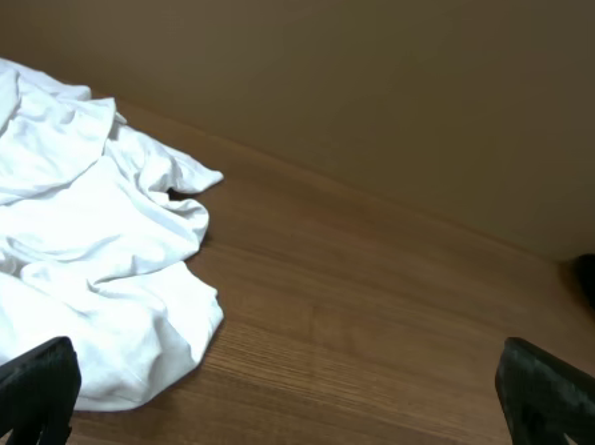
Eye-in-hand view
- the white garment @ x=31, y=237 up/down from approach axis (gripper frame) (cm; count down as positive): 8.4
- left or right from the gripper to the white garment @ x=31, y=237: left
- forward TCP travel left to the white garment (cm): 19.7
